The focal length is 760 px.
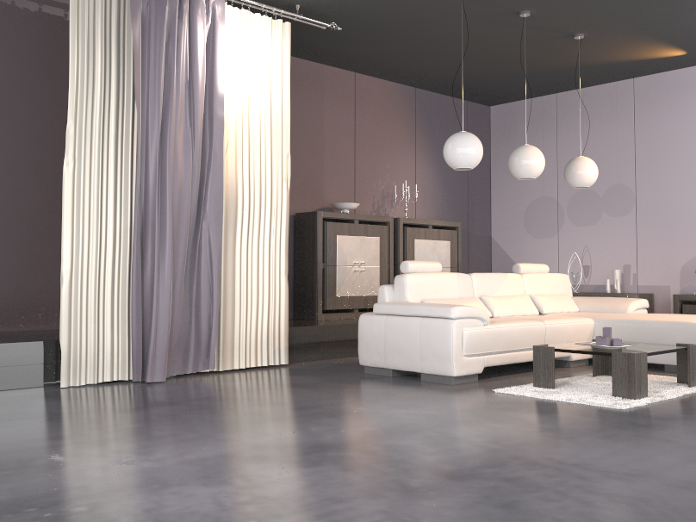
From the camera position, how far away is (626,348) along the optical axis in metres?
4.94

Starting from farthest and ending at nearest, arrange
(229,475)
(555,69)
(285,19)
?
(555,69)
(285,19)
(229,475)

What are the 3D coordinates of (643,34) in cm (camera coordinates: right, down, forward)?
(277, -212, 709)

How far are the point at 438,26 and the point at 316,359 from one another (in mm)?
3185

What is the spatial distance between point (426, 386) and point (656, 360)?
2.06m

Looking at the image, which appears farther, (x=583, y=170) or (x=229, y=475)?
(x=583, y=170)

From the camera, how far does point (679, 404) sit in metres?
4.42

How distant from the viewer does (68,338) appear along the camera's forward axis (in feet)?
16.4

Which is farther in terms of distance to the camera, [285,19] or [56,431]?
[285,19]

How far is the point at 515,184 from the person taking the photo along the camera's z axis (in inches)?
386

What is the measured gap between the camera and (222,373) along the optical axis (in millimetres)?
5765

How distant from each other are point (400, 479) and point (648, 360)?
3906 mm

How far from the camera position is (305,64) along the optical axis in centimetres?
793

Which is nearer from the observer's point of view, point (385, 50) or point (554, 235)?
point (385, 50)

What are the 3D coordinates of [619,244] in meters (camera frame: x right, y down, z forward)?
(3.12, -0.19, 8.76)

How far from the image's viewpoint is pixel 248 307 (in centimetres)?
601

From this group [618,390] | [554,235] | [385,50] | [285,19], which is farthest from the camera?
[554,235]

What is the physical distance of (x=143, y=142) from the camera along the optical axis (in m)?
5.28

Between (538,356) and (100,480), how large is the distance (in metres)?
3.09

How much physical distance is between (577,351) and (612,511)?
248 centimetres

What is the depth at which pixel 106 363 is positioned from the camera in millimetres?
5192

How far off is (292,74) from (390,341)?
350cm

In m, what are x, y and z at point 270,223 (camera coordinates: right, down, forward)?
(-0.63, -0.30, 6.12)
